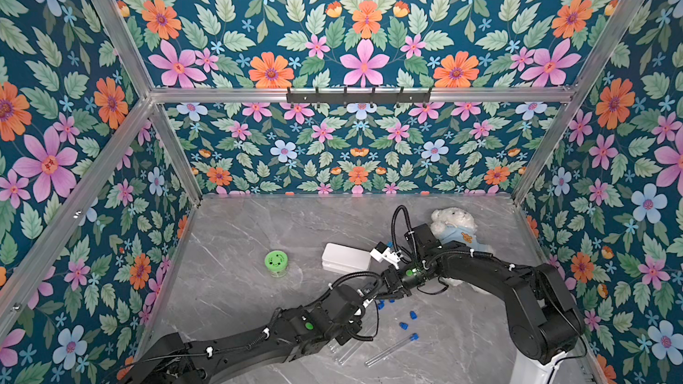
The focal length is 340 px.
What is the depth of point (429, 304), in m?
0.961
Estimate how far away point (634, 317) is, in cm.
80.1
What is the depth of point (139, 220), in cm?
95.5
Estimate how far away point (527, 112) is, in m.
1.012
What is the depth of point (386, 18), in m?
0.810
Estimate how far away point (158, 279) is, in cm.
104.1
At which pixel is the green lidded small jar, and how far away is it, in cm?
(276, 261), 99.3 cm
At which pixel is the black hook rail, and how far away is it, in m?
(345, 96), 0.938 m
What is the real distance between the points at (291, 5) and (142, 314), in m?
0.902
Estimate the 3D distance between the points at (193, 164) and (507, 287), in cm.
104.4
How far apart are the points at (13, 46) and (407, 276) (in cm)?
87.4
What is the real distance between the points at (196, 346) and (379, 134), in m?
0.825
